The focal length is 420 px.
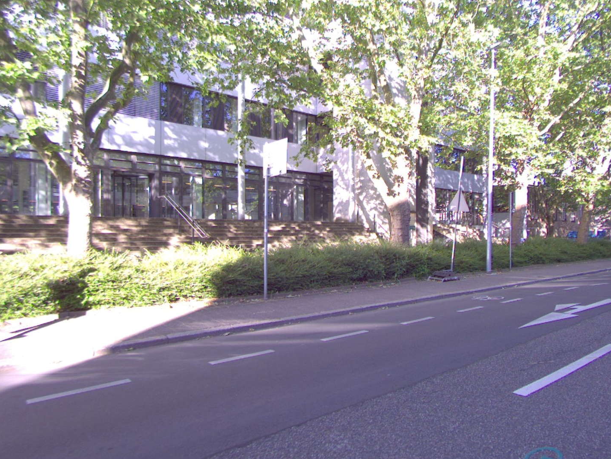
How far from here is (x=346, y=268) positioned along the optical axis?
1186 centimetres

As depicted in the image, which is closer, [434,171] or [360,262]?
[360,262]

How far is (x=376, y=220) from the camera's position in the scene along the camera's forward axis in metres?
25.1

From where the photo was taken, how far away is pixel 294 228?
67.4ft

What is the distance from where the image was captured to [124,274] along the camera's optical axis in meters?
8.15

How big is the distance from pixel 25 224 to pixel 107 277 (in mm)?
8241

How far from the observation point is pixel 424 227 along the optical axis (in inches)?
1086

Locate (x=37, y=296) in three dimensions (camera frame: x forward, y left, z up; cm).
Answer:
(713, 454, -109)

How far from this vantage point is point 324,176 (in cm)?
3520

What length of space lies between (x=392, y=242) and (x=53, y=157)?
9390 mm

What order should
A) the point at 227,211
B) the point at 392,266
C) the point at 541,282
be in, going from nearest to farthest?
the point at 392,266 → the point at 541,282 → the point at 227,211

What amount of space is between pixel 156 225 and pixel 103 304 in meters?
9.15

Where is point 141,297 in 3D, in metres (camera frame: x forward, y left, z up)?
(8.25, 3.19, -1.28)

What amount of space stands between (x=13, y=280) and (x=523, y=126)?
17392mm

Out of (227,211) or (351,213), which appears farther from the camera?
(227,211)

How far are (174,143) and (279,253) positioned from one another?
1277 centimetres

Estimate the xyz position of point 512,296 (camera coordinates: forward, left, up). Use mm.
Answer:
(10945, -5303, -1645)

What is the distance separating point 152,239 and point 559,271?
52.9 feet

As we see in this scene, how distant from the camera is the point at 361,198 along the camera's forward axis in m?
25.3

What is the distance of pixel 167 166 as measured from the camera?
87.9 ft

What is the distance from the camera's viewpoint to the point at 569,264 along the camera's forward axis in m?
20.3

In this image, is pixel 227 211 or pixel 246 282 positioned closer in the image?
pixel 246 282

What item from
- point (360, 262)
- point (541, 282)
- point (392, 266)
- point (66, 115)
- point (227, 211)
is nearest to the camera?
point (66, 115)
